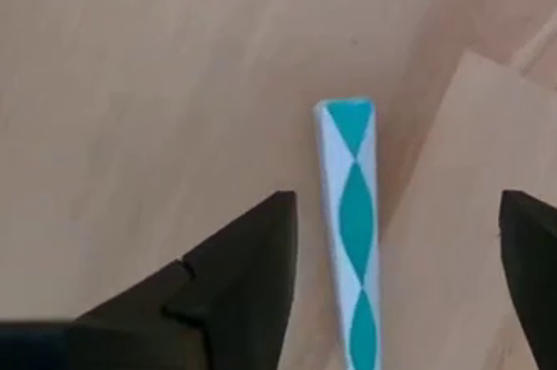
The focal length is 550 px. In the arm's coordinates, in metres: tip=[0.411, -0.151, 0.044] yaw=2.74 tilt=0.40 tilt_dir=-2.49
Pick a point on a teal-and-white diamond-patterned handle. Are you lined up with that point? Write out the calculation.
Teal-and-white diamond-patterned handle: at (344, 114)
Where the gripper would land: (362, 196)
Offset right in the image ≈ -0.005 m
Offset up in the image ≈ 0.022 m
Image right, in the arm's axes = (cos(yaw), sin(yaw)) = (cos(2.74), sin(2.74)) = (-0.920, 0.391)
Image up, in the arm's axes = (-sin(yaw), cos(yaw)) = (-0.391, -0.920)
Move = offset right · image right + offset up · image up = -0.005 · (-0.920, 0.391) + 0.022 · (-0.391, -0.920) = (-0.004, -0.022) m
Goal = tip + move = (0.411, -0.151) + (-0.004, -0.022) = (0.407, -0.173) m
Distance to move = √((-0.004)² + (-0.022)²) = 0.022 m
Lined up (within 0.02 m)? 0.022 ≥ 0.02, so no
